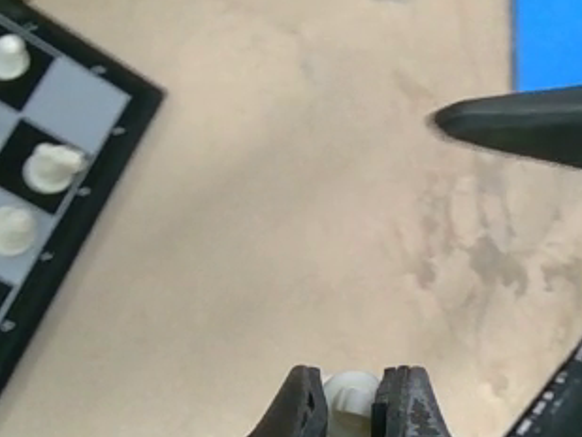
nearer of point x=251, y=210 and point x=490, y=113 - Point x=490, y=113
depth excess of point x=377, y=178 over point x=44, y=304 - 0.10 metres
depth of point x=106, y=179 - 0.36 metres
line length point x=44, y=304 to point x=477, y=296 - 0.24 metres
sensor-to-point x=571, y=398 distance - 0.48 metres
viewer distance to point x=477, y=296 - 0.46 metres
